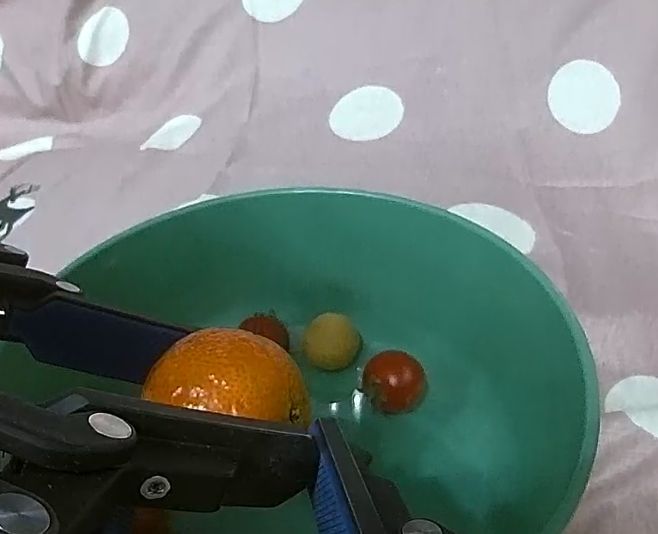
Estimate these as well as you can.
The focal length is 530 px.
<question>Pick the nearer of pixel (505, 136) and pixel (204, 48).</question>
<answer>pixel (505, 136)</answer>
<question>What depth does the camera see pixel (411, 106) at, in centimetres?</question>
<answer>around 46.7 centimetres</answer>
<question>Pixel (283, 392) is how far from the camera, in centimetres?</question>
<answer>around 11.4 centimetres</answer>
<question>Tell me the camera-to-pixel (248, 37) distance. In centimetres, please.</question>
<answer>around 51.7 centimetres</answer>
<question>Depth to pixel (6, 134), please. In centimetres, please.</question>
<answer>around 56.7 centimetres</answer>
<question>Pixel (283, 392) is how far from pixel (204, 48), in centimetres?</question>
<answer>around 50.2 centimetres</answer>
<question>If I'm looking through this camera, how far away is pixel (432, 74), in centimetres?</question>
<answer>around 47.0 centimetres</answer>
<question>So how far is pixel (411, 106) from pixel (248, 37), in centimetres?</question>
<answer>around 18.9 centimetres</answer>
